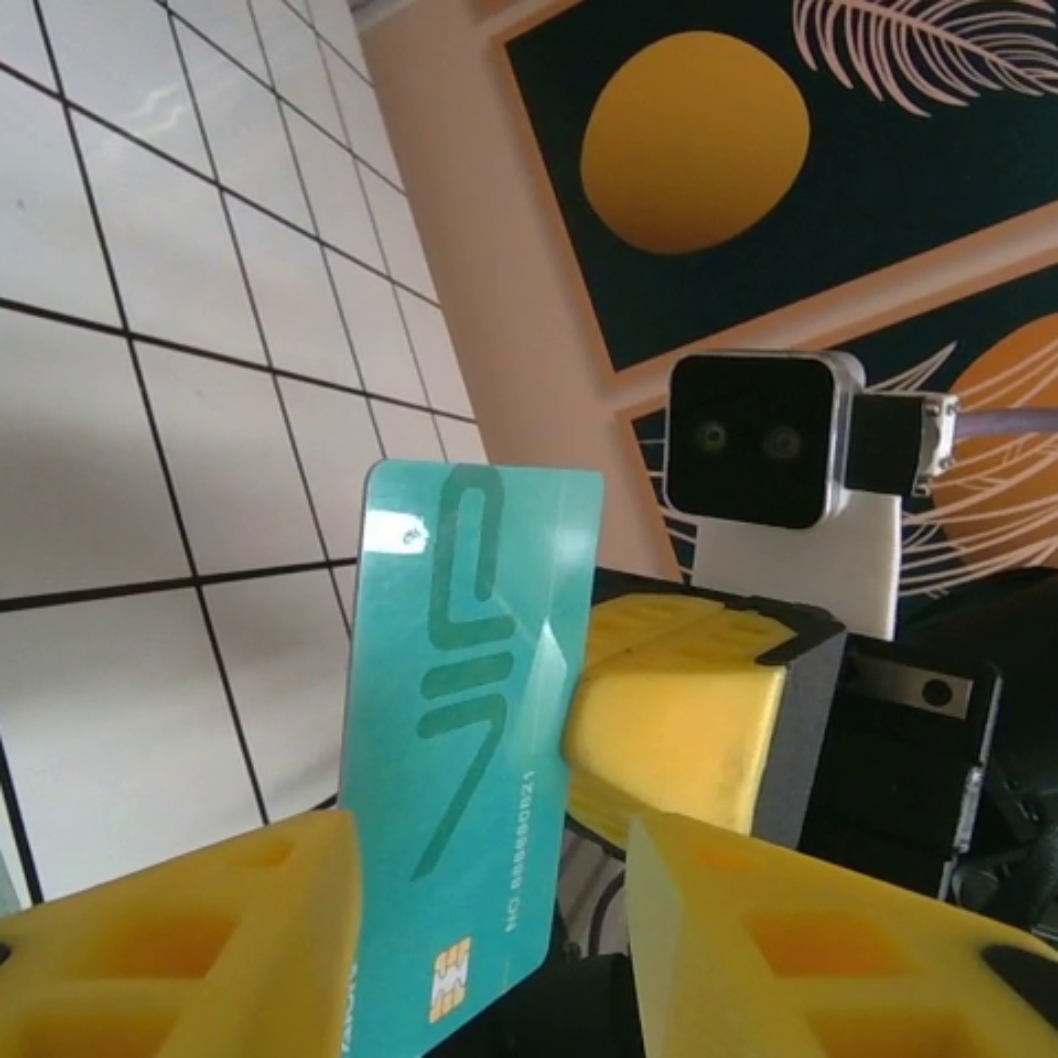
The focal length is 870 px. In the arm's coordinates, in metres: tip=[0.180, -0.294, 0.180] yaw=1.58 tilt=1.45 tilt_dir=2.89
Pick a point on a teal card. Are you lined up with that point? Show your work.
Teal card: at (474, 750)
Spot straight below the gripper: left of the picture
Gap right in the picture ≈ 0.014 m
Gap up in the picture ≈ 0.024 m
Picture right, in the arm's axes = (cos(yaw), sin(yaw)) = (cos(1.58), sin(1.58)) = (-0.009, 1.000)
Picture up, in the arm's axes = (-sin(yaw), cos(yaw)) = (-1.000, -0.009)
Move = gap right × picture right + gap up × picture up = 0.014 × (-0.009, 1.000) + 0.024 × (-1.000, -0.009) = (-0.024, 0.014) m
Target = tip + move = (0.180, -0.294) + (-0.024, 0.014) = (0.156, -0.280) m
Distance to move = √((-0.024)² + 0.014²) = 0.028 m
Lined up (within 0.02 m)? 0.028 ≥ 0.02, so no
